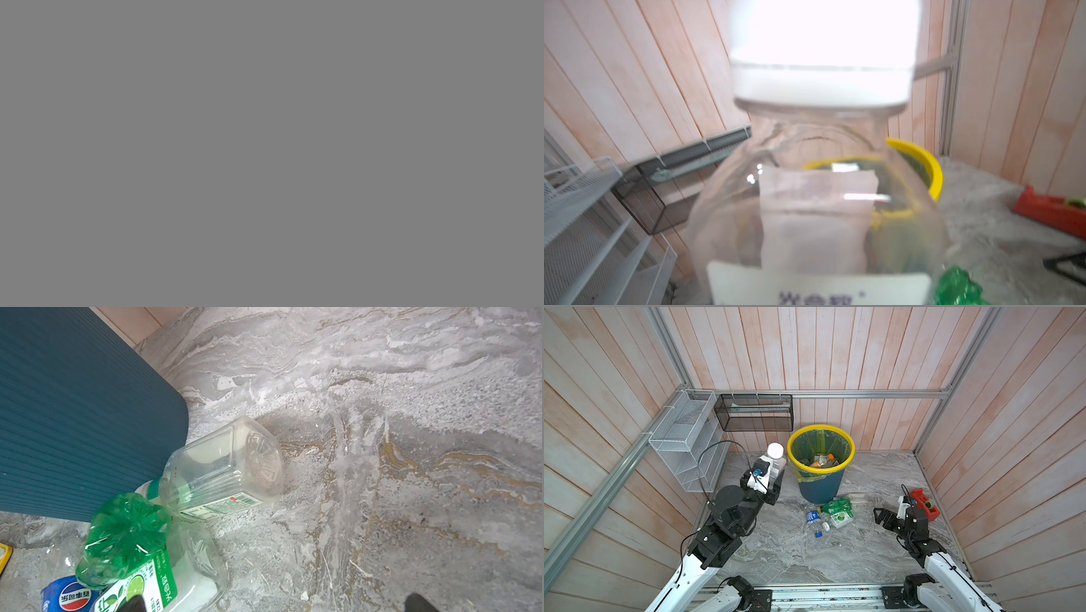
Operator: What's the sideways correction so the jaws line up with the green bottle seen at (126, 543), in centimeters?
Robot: 10.4 centimeters to the left
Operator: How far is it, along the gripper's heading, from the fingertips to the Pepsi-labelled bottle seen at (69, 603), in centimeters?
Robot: 11.2 centimeters
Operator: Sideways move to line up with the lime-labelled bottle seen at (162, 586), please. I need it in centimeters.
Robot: 8.5 centimeters to the left
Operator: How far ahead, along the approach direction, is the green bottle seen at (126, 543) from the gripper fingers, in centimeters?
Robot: 8.2 centimeters
